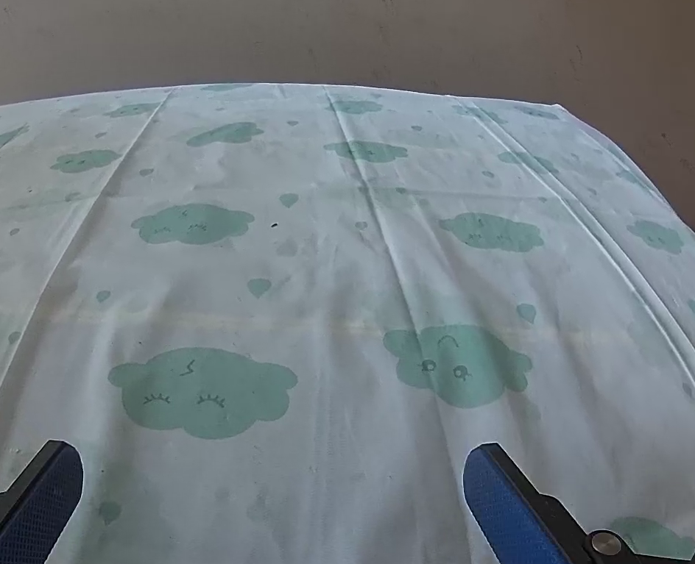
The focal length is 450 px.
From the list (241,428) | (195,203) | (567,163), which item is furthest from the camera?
(567,163)

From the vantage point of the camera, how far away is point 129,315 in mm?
191

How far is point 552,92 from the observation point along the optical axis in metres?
0.764

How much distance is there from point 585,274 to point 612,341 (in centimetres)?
5.8

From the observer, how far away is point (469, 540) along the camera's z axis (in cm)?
13.0

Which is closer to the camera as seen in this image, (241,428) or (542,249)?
(241,428)

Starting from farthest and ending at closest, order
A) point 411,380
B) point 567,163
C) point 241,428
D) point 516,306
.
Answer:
point 567,163
point 516,306
point 411,380
point 241,428

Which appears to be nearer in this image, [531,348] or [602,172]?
[531,348]

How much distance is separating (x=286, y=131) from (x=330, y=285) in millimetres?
212

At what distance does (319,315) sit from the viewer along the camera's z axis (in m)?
0.205

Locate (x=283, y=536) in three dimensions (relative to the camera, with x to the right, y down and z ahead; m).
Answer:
(-0.018, 0.080, 0.125)

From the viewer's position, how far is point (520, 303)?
0.750ft

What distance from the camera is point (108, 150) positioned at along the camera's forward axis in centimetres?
33.8

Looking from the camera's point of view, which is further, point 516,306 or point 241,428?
point 516,306

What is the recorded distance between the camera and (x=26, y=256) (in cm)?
21.8

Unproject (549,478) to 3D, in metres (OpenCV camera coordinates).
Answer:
(0.080, 0.072, 0.150)

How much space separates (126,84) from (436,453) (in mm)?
807

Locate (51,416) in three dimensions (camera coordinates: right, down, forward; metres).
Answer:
(-0.114, 0.052, 0.143)

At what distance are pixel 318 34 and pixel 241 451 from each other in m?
0.721

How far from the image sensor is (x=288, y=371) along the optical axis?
0.584 ft

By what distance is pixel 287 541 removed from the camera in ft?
0.406

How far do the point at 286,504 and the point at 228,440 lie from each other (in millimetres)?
32

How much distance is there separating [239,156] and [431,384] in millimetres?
235
